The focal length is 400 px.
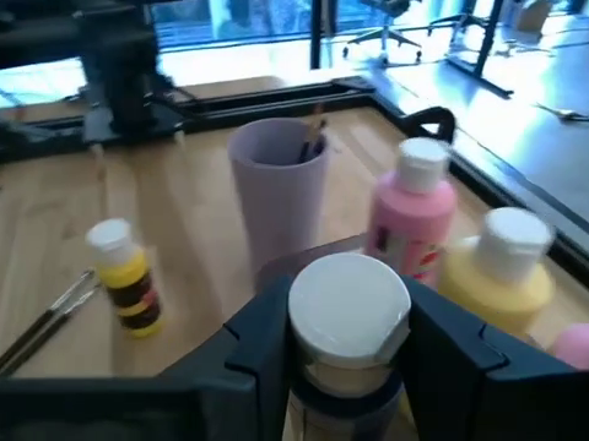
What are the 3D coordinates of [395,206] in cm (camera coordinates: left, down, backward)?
(-5.7, -0.8, -22.1)

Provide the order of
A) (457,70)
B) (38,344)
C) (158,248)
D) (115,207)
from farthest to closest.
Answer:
(457,70)
(115,207)
(158,248)
(38,344)

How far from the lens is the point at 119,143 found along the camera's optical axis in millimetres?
532

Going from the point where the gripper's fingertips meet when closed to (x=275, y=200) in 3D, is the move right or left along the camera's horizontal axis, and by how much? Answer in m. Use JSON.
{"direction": "left", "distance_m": 0.028}

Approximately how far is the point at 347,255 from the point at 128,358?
272 mm

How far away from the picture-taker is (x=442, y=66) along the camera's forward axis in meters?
3.180

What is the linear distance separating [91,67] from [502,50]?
3669 millimetres

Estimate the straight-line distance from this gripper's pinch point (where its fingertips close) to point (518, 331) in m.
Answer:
0.114

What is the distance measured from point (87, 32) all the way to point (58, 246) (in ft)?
0.824

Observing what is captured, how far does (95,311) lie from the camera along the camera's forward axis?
13.15 inches

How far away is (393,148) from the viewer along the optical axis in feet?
1.778

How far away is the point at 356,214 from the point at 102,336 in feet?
0.874

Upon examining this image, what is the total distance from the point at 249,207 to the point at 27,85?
0.673 meters

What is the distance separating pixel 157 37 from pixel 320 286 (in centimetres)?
50.7

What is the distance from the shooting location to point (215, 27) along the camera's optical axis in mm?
3338

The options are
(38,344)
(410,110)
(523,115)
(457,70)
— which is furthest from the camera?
(457,70)

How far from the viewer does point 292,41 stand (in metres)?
3.505

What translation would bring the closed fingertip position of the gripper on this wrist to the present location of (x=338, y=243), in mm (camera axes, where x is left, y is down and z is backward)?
(-17, -2, -174)

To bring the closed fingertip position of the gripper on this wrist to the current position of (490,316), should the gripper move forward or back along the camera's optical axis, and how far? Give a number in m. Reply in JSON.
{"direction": "forward", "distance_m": 0.062}

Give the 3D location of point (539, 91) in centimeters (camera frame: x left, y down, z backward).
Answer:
(-175.1, -92.6, -275.8)

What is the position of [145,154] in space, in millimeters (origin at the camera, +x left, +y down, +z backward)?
(194, -86, -524)

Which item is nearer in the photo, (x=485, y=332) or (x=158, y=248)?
(x=485, y=332)

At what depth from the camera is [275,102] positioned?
0.646 m

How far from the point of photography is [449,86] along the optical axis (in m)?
2.879

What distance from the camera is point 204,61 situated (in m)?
3.084

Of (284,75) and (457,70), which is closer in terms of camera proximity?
(284,75)

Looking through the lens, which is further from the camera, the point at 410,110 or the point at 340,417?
the point at 410,110
